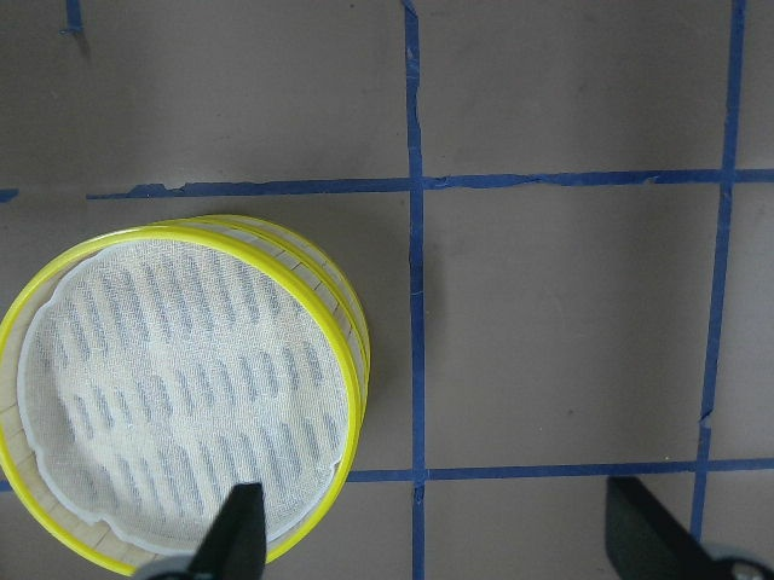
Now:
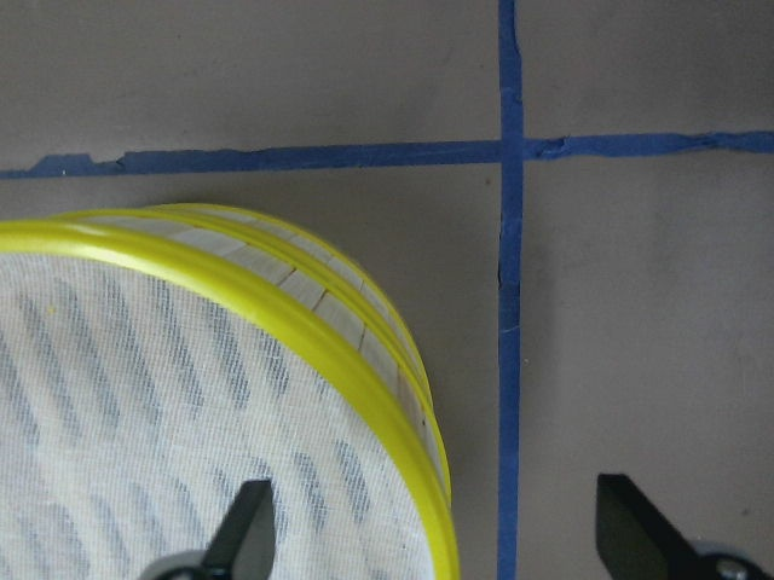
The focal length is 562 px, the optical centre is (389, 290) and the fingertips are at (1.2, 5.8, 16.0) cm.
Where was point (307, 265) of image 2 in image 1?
[291, 249]
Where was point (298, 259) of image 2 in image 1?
[286, 246]
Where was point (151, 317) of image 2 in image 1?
[210, 274]
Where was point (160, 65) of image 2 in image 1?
[206, 133]
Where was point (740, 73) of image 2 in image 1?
[551, 138]
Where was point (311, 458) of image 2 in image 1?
[291, 350]
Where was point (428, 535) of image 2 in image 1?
[347, 391]
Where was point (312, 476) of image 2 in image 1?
[292, 360]
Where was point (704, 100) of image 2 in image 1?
[530, 155]
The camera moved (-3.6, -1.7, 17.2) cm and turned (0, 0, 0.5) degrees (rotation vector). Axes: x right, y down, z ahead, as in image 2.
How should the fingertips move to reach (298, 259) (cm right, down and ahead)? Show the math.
Match in image 1: (286, 246)
Lens distortion: small, but the parallax is too slight for a reliable depth
Depth by eye ≈ 19.4 cm
Right of the camera = (x - centre x) · depth / focal length = (298 - 389) · 19.4 / 562 = -3.1 cm
Down from the camera = (y - centre y) · depth / focal length = (259 - 290) · 19.4 / 562 = -1.1 cm
From the fingertips = (right, down, depth) - fingertips = (-3.1, -1.1, 19.4) - (1.2, 5.8, 16.0) = (-4.3, -6.9, 3.4) cm
Would closing now pinch that exact spot? no
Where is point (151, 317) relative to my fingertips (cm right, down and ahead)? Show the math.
Match in image 1: (210, 274)
Lens distortion: small
Corrected for the turn = (210, 274) rotated by (0, 0, -0.5) degrees = (210, 276)
Shift in x = 210 - 151 = 59 px
Pixels from centre = 210 - 389 = -179 px
Depth = (focal length · move right - pixels from centre · move ahead) / shift = (562 · (-3.6) - (-179) · 17.2) / 59 = (-2023.2 - (-3078.8)) / 59 = 1055.6 / 59 = 17.9 cm
Right of the camera = (x - centre x) · depth / focal length = (151 - 389) · 17.9 / 562 = -7.6 cm
Down from the camera = (y - centre y) · depth / focal length = (317 - 290) · 17.9 / 562 = 0.9 cm
From the fingertips = (right, down, depth) - fingertips = (-7.6, 0.9, 17.9) - (1.2, 5.8, 16.0) = (-8.8, -4.9, 1.9) cm
Would closing now pinch that exact spot? no
